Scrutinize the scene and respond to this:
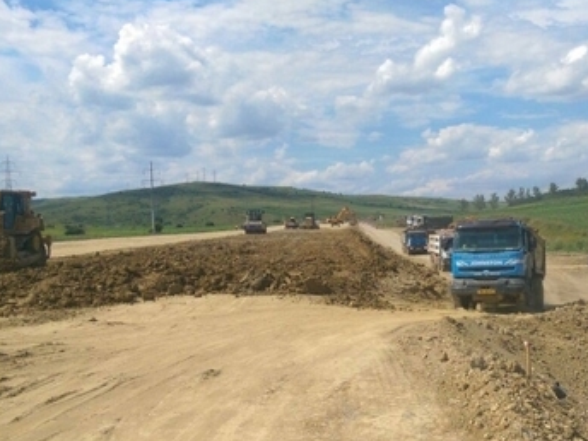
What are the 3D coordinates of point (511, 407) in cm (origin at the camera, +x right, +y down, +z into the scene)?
(221, 190, 820)

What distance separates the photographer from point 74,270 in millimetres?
26813

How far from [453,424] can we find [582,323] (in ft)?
31.4

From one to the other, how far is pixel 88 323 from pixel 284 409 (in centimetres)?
882

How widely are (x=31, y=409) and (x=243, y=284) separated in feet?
44.0

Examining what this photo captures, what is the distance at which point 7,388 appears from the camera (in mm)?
10839

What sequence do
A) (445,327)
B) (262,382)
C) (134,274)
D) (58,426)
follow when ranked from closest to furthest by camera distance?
(58,426) < (262,382) < (445,327) < (134,274)

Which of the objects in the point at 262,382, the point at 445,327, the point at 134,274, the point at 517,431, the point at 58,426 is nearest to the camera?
the point at 517,431

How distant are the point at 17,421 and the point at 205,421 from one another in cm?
208

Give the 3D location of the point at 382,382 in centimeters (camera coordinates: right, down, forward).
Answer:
(110, 202, 1025)

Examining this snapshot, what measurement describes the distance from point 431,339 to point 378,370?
7.55ft

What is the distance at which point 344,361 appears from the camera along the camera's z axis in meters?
11.6

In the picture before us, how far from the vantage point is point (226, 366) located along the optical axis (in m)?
11.9

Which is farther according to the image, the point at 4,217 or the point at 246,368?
the point at 4,217

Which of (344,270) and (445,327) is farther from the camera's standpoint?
(344,270)

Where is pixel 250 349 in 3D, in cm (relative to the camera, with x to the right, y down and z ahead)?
(-69, 206, 1331)

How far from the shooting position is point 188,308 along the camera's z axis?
1931 centimetres

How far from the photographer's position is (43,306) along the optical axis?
19847 mm

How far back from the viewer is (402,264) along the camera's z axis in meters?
38.5

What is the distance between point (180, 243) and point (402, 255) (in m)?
16.5

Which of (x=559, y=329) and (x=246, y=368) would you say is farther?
(x=559, y=329)

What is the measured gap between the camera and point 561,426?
8.16 m

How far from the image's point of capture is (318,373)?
36.0 feet
